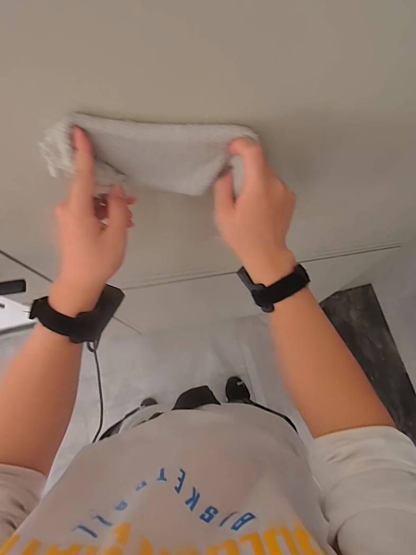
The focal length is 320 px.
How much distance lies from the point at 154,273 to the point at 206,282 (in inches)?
28.97

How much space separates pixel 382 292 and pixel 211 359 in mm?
861

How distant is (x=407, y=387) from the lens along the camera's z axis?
54.59 inches

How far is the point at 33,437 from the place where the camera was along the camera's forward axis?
0.342 metres

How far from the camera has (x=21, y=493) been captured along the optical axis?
0.983ft

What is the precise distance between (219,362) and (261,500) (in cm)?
119.4

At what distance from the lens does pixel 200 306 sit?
1515 millimetres

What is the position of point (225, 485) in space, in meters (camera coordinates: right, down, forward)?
(0.018, 0.215, 0.333)

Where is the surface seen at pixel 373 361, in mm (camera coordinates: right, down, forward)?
(712, 361, 1383)

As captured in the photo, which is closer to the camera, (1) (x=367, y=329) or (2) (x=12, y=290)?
(2) (x=12, y=290)

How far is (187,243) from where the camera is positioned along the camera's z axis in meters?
0.802

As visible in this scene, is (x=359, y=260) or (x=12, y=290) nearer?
(x=12, y=290)

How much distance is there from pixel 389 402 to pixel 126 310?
1218mm

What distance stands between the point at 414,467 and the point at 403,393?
1.326 m

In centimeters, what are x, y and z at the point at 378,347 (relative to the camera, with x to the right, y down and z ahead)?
(77.1, 31.8, 145.7)

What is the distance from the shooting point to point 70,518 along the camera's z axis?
26.8 cm

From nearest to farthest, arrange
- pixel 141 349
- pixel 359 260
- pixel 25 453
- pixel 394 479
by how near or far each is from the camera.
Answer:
pixel 394 479, pixel 25 453, pixel 359 260, pixel 141 349

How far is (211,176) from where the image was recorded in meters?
0.355

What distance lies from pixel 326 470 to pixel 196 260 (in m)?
0.556

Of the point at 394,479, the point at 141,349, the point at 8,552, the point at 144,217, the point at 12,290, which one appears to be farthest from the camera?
the point at 141,349

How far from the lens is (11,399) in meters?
0.337

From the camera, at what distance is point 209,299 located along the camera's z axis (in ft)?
4.971

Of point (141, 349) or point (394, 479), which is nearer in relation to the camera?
point (394, 479)
